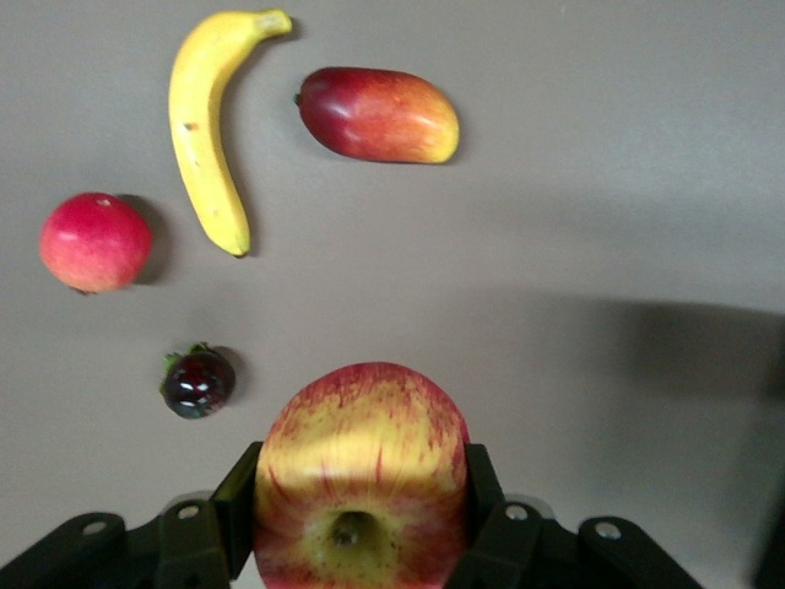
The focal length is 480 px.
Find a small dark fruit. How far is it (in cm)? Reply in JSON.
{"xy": [198, 382], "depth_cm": 40.5}
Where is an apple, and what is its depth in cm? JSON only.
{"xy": [363, 448], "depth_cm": 11.9}
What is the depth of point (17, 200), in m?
0.42
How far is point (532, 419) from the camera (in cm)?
44.9
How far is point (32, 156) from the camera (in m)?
0.41
